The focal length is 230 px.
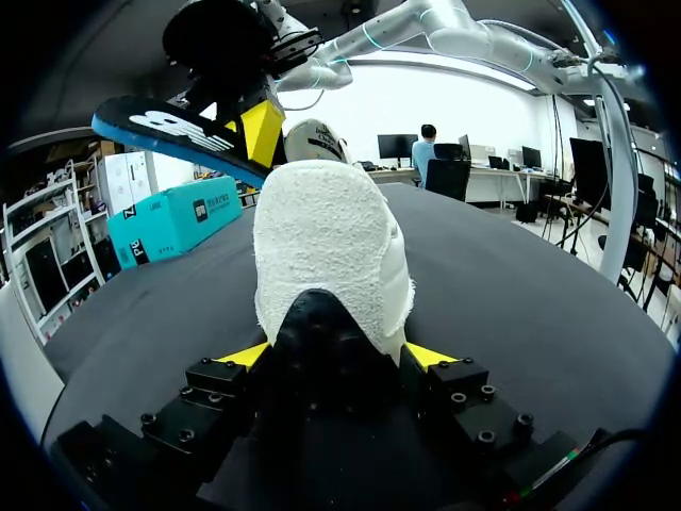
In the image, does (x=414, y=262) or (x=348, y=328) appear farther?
(x=414, y=262)

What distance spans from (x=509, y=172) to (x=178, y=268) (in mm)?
3881

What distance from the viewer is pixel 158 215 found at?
37.6 cm

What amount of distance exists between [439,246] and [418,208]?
0.23 m

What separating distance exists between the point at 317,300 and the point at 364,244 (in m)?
0.03

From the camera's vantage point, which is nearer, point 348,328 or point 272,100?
point 348,328

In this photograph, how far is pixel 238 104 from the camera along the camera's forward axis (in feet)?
0.36

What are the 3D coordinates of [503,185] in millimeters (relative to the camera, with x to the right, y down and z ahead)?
(2963, -1349, 3062)

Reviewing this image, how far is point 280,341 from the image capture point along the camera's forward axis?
84 mm

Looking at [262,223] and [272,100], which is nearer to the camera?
[262,223]

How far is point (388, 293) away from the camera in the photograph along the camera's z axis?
87 millimetres

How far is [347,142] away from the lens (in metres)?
2.90

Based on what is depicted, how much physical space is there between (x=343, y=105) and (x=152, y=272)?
10.704 ft

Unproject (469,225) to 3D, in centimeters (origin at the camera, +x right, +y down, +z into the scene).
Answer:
(23.3, -6.4, 34.7)

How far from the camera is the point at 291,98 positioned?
2580 millimetres

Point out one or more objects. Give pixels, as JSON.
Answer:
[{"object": "insole", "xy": [170, 128]}]

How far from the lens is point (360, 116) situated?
8.996ft

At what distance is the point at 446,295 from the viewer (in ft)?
0.60
